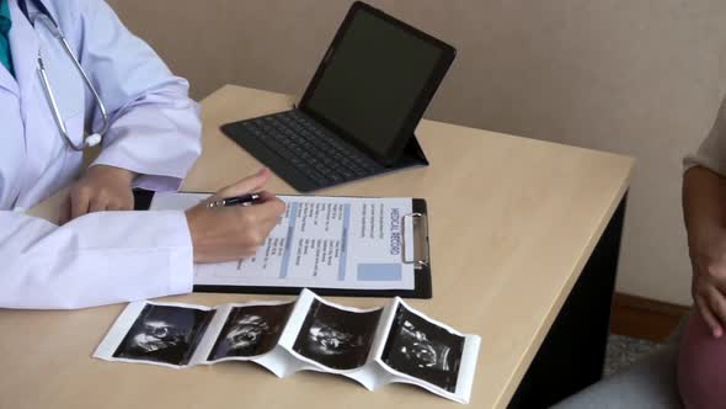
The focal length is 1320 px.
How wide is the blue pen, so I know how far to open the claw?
0.01 m
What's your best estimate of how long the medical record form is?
0.28 m
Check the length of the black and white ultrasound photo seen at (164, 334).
0.10 m
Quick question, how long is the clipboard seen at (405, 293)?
0.32 m
